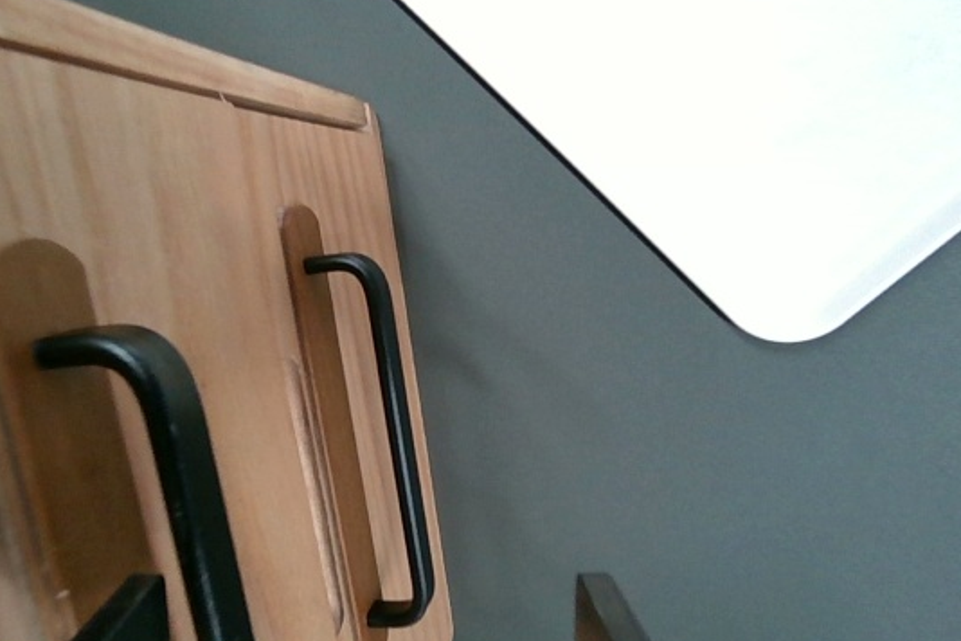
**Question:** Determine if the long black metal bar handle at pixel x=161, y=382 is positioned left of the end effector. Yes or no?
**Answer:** Yes

